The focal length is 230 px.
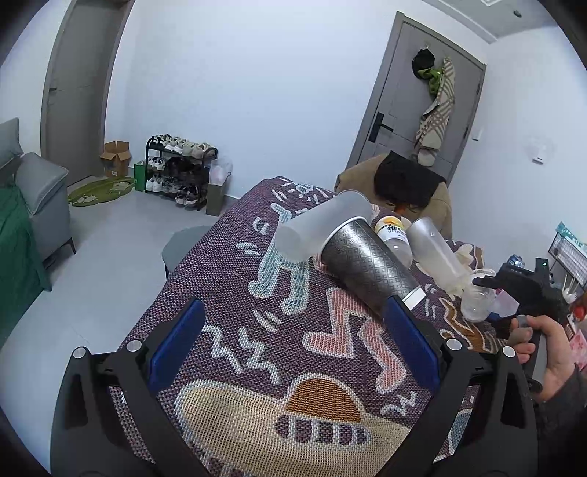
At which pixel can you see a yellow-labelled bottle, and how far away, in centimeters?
(394, 235), 35.8 centimeters

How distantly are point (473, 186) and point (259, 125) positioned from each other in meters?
1.68

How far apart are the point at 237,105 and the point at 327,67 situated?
74.5 cm

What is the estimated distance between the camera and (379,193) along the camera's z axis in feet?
3.27

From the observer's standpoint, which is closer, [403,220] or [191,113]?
[403,220]

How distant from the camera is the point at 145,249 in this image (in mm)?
1256

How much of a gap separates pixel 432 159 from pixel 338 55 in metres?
1.04

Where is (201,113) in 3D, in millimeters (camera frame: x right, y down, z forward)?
(-757, -1001, 1554)

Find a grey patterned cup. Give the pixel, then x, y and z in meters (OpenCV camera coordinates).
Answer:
(367,268), at (0.088, 0.039, 0.257)

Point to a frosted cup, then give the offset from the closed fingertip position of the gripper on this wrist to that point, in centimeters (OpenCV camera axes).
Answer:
[323,228], offset (4.1, -4.5, 18.0)

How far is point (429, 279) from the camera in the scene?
38.5 centimetres

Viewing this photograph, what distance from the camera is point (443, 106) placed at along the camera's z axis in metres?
1.16

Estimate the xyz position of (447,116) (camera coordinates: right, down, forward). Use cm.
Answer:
(112.8, -87.5, 119.5)

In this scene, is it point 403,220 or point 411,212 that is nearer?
point 403,220

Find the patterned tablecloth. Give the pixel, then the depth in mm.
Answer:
[257,330], 207 mm

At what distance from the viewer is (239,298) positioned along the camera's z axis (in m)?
0.23

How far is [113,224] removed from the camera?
1318 mm

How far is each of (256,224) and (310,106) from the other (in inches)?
57.29

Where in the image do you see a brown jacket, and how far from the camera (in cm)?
(362,176), 101.3 cm

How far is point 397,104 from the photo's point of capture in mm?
1344

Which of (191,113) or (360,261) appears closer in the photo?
(360,261)

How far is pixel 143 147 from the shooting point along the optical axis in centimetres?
173.8
